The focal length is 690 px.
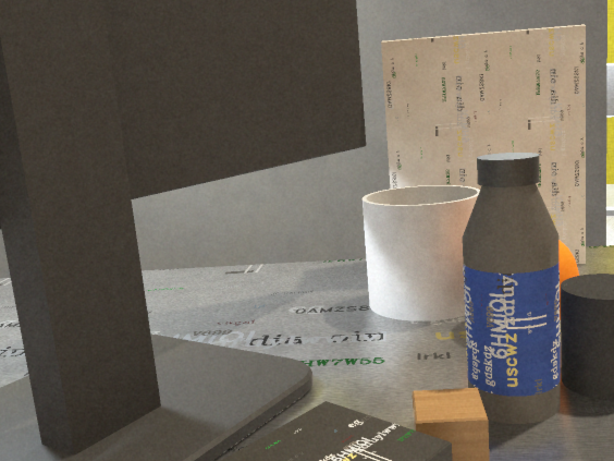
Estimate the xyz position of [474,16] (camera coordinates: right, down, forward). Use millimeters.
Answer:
(211, -269, 856)

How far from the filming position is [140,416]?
364 millimetres

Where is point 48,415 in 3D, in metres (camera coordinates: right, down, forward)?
(-0.124, 0.089, 0.336)

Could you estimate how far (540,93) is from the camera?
1.871ft

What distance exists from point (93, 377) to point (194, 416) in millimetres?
55

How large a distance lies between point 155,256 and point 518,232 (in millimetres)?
736

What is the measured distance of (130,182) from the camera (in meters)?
0.39

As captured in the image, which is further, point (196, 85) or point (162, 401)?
point (196, 85)

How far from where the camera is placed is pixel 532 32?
1.841 feet

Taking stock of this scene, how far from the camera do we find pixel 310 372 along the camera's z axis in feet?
1.32

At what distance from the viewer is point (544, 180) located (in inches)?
23.03

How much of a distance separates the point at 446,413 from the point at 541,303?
0.250 ft

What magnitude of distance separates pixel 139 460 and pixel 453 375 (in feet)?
0.60

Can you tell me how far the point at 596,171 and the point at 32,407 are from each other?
0.74m

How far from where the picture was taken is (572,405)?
34.8 cm

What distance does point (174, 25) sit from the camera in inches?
16.00

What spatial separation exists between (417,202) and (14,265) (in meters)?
0.33

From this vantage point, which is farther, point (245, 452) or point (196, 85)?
point (196, 85)

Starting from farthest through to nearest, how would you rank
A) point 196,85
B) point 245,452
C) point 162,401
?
point 196,85 > point 162,401 > point 245,452

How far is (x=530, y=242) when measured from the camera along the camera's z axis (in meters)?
0.32

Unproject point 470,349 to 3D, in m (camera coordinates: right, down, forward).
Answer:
(0.084, 0.061, 0.347)

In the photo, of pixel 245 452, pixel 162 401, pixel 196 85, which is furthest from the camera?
pixel 196 85
